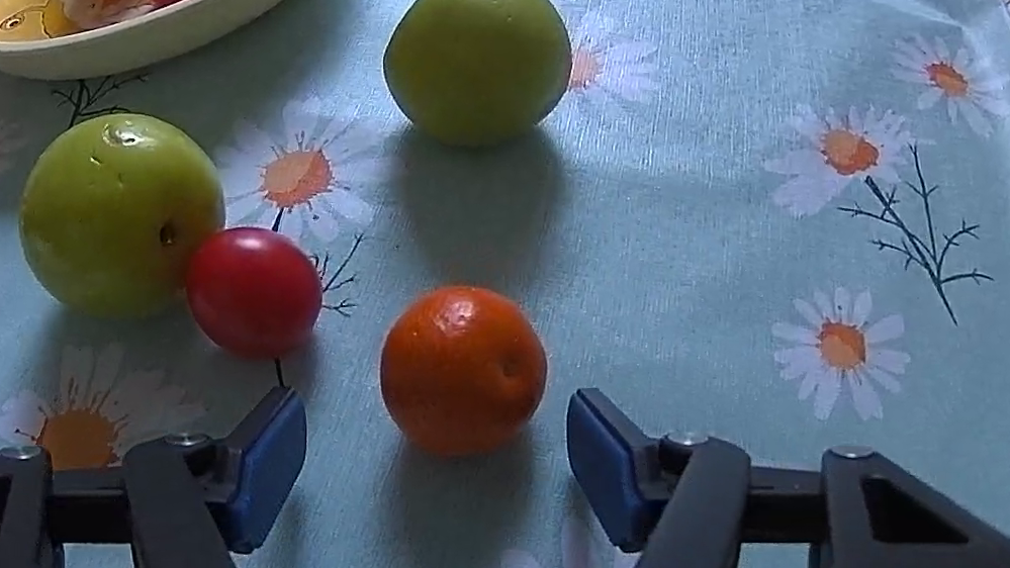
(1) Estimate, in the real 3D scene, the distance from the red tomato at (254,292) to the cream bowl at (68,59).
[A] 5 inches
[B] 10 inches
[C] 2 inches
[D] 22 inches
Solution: A
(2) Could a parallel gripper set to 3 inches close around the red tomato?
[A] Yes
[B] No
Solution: A
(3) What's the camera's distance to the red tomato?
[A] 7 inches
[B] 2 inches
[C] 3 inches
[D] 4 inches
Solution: A
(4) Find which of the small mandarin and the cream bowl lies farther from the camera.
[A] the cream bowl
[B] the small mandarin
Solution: A
